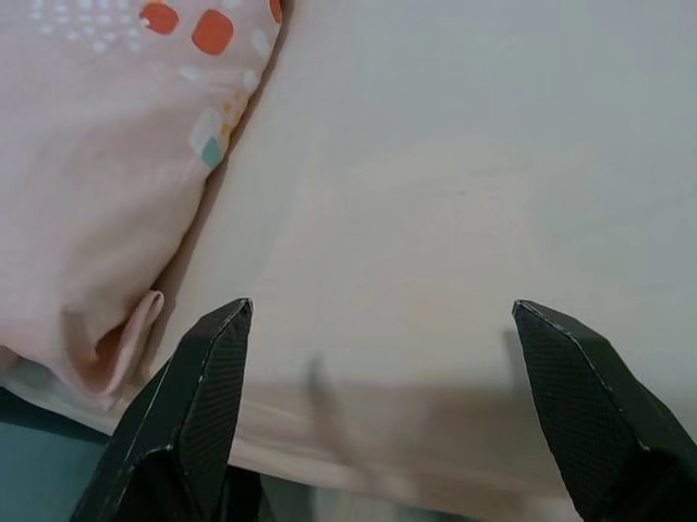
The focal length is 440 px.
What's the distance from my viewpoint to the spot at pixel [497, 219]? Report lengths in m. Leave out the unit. 0.177
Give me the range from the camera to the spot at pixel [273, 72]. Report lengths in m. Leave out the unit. 0.387
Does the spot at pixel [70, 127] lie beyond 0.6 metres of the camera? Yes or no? No.
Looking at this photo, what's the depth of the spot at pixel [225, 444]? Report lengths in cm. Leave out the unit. 8.5
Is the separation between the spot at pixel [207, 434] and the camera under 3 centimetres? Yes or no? No.
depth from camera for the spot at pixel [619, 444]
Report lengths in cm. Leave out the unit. 7.0
